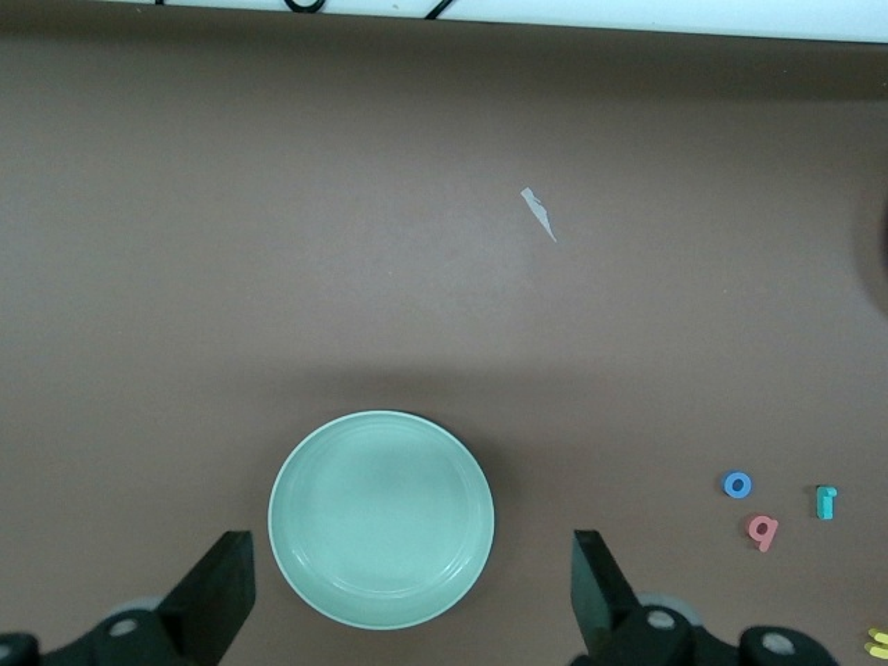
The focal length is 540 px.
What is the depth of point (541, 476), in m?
0.50
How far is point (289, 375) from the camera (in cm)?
48.9
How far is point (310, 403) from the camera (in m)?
0.49
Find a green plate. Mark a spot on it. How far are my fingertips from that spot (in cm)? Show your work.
Where the fingertips would meet: pixel (414, 542), depth ≈ 16.4 cm
Green plate: pixel (380, 507), depth ≈ 49.1 cm
Forward = object depth − fingertip depth = 49.1 − 16.4 = 32.7 cm
Right of the fingertips ≈ -5.1 cm
Down from the fingertips ≈ 9.2 cm
Total distance = √(forward² + right² + down²) = √(32.7² + (-5.1)² + 9.2²) = 34.4 cm
